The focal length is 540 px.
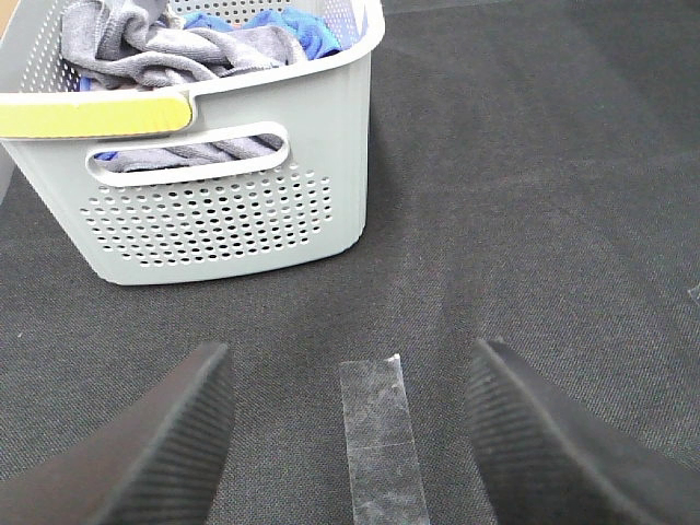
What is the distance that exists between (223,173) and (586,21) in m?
0.569

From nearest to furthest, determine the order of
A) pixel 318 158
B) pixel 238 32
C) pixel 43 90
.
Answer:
pixel 318 158, pixel 43 90, pixel 238 32

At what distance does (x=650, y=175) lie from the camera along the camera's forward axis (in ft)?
1.666

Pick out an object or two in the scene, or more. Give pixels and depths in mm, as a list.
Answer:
- basket (219, 218): 382 mm
- mat (546, 164): 523 mm
- towel (164, 50): 452 mm
- blue cloth (264, 21): 549 mm

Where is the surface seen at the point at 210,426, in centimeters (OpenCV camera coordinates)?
(-2.7, 3.7, 10.7)

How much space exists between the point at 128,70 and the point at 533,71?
436 mm

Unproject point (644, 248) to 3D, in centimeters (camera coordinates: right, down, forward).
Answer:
(24.6, 0.8, 45.1)

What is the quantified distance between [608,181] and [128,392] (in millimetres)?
446

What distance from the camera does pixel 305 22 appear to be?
556mm

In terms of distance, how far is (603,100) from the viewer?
1.920ft

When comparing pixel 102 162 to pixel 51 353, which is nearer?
pixel 102 162

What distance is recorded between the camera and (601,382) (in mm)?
377

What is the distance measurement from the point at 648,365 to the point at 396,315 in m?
0.179

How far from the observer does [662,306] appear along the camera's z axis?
0.414 m

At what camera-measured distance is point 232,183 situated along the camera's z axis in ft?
1.173

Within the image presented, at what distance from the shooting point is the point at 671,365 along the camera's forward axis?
38.3 centimetres

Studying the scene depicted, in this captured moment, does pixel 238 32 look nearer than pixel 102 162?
No

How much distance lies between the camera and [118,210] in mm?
365
